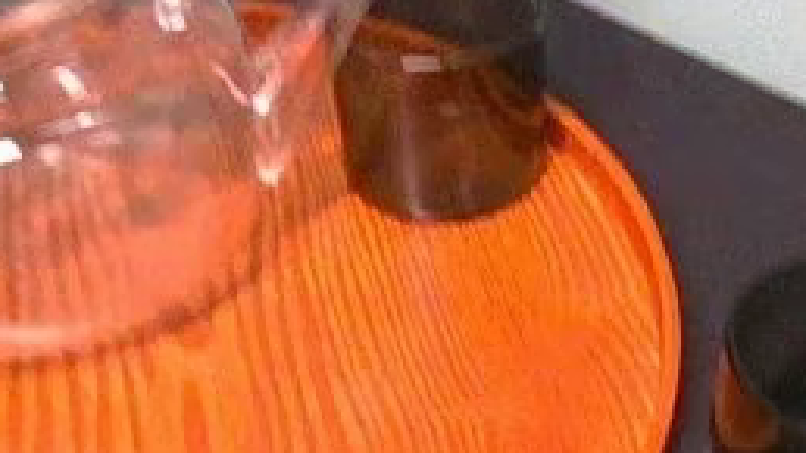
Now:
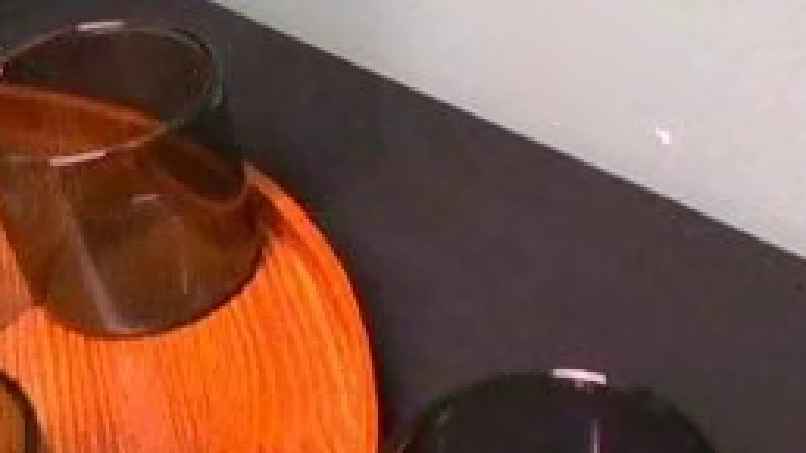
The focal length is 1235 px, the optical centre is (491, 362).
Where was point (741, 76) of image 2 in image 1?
out of view
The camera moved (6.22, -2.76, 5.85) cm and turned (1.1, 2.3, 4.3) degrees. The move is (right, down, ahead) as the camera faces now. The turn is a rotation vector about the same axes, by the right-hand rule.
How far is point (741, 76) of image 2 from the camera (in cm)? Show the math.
In image 1: out of view, so can't triangulate
Estimated depth ≈ 35.2 cm
